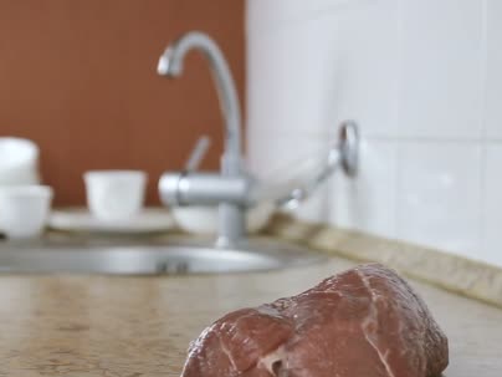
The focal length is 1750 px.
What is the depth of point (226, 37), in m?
2.757
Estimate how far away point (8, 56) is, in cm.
269.0
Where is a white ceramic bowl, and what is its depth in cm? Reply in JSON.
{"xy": [211, 218], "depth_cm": 250.3}
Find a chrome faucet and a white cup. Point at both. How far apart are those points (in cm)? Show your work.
Chrome faucet: pixel (232, 168), depth: about 231.2 cm
White cup: pixel (21, 209), depth: about 240.0 cm
Difference across the image: about 29.6 cm
Depth difference = 240.0 - 231.2 = 8.8 cm
Total distance = sqrt(difference across the image^2 + depth difference^2) = sqrt(29.6^2 + 8.8^2) = 30.9 cm
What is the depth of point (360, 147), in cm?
221.9
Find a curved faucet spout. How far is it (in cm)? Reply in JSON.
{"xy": [223, 88], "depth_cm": 234.4}
